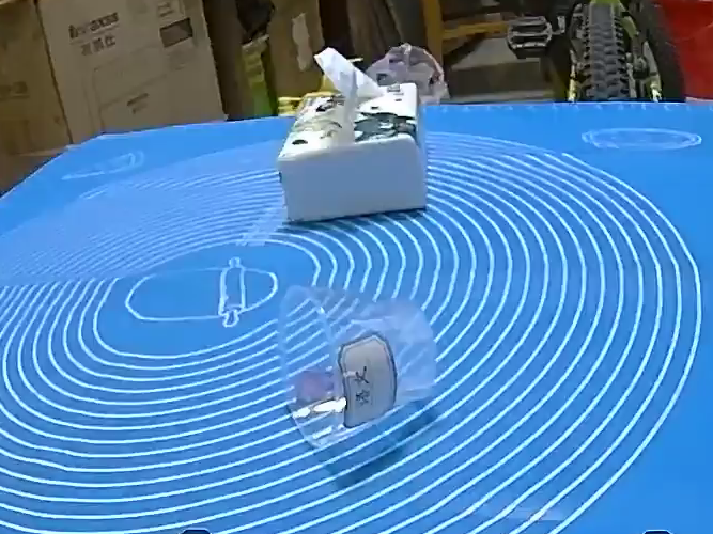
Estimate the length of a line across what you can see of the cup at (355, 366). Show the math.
Actual size ≈ 7.1 cm
Edge pixels: (284, 366), (435, 366)
Apparent size = 435 - 284 = 151 px
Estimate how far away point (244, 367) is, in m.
0.370
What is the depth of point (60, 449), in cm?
33.1
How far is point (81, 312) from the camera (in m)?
0.443
